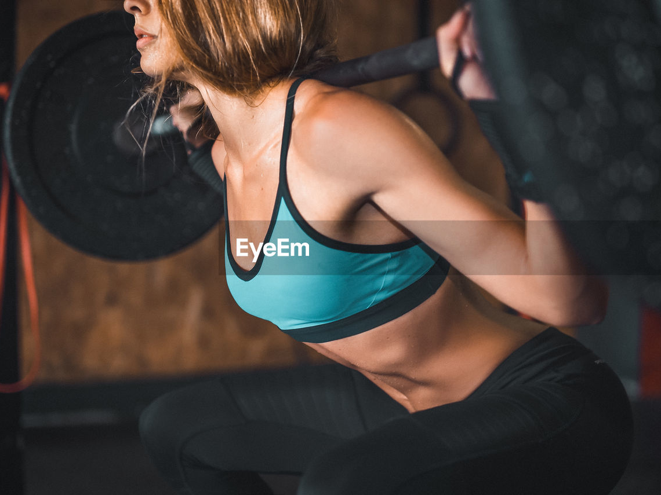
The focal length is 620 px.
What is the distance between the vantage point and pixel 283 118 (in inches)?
32.4

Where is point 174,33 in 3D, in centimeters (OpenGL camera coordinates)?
(-21, 28, -81)

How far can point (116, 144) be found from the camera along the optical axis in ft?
4.31

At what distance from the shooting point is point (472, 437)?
698 millimetres

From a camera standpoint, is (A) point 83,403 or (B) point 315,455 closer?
(B) point 315,455

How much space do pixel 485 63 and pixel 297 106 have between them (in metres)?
0.31

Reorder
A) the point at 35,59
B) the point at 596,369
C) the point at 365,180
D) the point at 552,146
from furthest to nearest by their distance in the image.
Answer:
the point at 35,59
the point at 596,369
the point at 365,180
the point at 552,146

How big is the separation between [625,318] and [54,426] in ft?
7.65

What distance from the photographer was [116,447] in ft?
6.57

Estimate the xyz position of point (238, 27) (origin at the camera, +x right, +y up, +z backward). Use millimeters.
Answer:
(-119, 284, -794)

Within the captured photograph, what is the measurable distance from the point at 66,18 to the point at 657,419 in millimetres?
2737

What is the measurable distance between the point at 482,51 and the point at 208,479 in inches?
32.2

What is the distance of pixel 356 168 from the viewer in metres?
0.70

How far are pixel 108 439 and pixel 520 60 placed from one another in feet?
6.45

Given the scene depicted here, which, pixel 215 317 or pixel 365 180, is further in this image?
pixel 215 317

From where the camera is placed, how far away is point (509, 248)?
26.7 inches

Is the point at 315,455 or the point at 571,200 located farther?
the point at 315,455

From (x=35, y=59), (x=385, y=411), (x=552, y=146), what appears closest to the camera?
(x=552, y=146)

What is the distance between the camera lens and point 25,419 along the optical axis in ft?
7.26

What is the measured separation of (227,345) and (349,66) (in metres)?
1.86

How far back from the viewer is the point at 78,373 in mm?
2337

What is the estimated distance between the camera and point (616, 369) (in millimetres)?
2769

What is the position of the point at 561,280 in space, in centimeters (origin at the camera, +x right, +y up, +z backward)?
(24, -3, -65)
